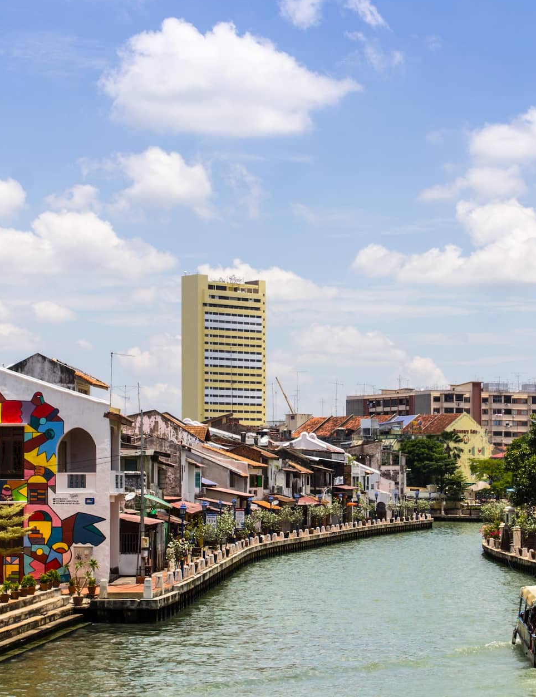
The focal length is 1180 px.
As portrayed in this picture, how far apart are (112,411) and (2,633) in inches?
612

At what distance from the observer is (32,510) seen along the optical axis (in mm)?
48801

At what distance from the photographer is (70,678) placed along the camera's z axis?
3265cm

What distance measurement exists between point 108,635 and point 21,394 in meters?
12.6

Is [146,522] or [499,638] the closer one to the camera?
[499,638]

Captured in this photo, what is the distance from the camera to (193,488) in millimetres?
78888

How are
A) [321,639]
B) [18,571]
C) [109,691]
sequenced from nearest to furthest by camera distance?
1. [109,691]
2. [321,639]
3. [18,571]

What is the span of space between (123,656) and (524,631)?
12741mm

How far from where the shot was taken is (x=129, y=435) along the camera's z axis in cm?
7799

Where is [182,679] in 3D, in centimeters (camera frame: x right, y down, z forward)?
(-241, 937, 3306)

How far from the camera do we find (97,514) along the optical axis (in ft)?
160

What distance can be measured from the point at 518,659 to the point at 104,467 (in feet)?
65.3

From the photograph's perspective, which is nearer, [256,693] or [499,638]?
[256,693]

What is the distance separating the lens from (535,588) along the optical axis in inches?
1536

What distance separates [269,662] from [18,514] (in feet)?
54.1

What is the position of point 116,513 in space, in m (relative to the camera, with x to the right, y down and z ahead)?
(-6.51, 7.09, 50.29)

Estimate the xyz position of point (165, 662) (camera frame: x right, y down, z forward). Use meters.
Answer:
(-3.14, 9.62, 35.76)

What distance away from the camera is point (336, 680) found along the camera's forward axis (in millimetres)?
33250

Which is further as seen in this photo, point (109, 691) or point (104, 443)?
point (104, 443)

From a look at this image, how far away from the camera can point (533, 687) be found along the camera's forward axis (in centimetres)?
3193

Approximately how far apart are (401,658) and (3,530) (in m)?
18.8

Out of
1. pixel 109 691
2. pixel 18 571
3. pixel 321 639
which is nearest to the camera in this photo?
pixel 109 691

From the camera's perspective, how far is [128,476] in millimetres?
60800
